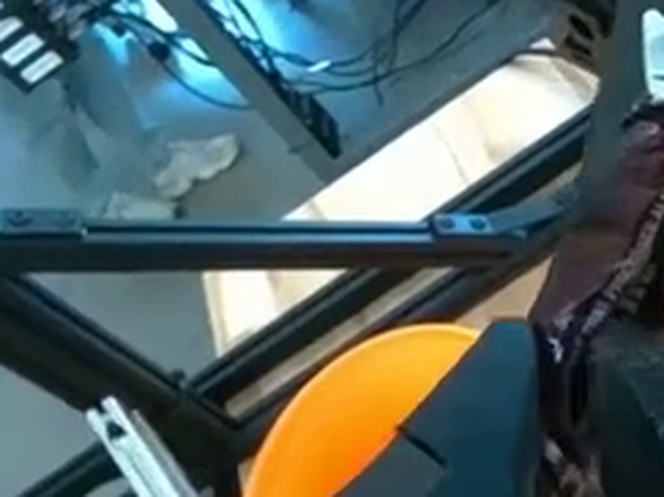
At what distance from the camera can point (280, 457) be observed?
1.378ft

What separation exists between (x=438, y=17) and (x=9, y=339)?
1.652 m

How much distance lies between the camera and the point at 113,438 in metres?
0.527

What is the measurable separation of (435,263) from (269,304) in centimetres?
17.9

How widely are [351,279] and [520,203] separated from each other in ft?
0.419

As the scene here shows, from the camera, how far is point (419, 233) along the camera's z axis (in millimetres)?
517

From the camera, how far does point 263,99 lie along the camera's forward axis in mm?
1683

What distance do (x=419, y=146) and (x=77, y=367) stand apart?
11.54 inches

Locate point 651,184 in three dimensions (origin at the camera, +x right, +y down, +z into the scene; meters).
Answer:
(0.038, -0.008, 0.102)

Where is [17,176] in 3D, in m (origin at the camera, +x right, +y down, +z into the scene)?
(-0.968, -0.234, 3.032)

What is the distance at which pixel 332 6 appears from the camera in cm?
230.2

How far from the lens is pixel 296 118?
5.628ft

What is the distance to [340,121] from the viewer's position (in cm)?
190.5

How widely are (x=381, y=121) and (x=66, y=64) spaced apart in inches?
23.60

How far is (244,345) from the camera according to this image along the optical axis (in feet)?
2.009

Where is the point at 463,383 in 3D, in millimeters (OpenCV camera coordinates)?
(13, 13, 85)

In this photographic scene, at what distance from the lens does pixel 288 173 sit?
217.3 centimetres
